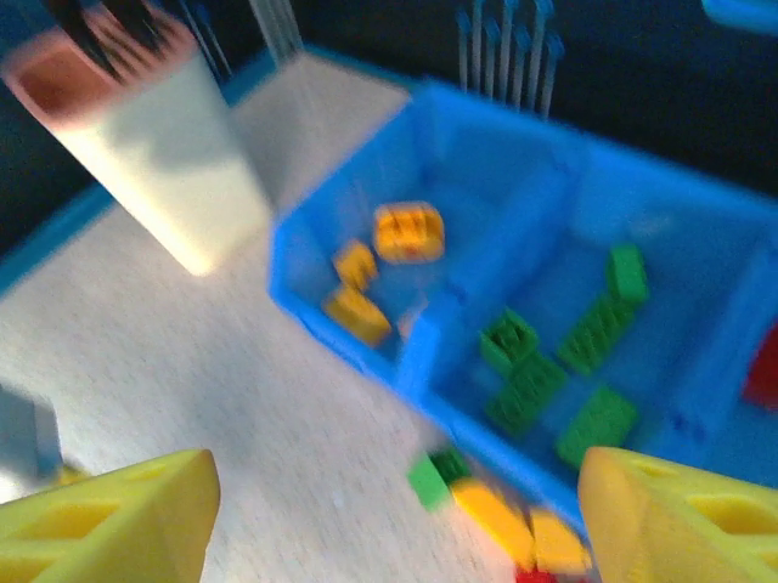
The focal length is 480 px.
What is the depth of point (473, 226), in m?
0.47
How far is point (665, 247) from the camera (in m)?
0.38
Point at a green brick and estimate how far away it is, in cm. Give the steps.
Location: (605, 419)
Edges: (571, 465), (624, 398)
Apparent size = sqrt((624 - 571)^2 + (465 - 398)^2) = 85 px
Physical size ≈ 6.4 cm
Distance from the camera = focal length * physical size / apparent size = 480 * 6.4 / 85 = 36.1 cm
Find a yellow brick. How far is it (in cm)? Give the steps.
Location: (488, 509)
Edges: (487, 531), (511, 508)
Apparent size = sqrt((511 - 487)^2 + (531 - 508)^2) = 33 px
Physical size ≈ 2.1 cm
Distance from the camera = focal length * physical size / apparent size = 480 * 2.1 / 33 = 30.5 cm
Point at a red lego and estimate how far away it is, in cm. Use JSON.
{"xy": [755, 389], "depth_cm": 34.2}
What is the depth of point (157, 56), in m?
0.36
